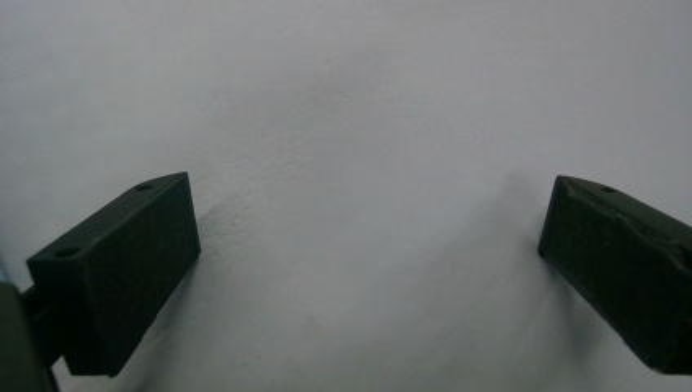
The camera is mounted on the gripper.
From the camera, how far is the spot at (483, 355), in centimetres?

Somewhere near 8.6 cm.

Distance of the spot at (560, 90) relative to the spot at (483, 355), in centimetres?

Somewhere around 9.3 cm.

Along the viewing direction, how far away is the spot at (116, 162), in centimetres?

Roughly 10.6 cm.

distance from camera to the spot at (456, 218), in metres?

Roughly 0.101 m.

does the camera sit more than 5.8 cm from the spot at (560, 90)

yes

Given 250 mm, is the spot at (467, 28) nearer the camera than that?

yes

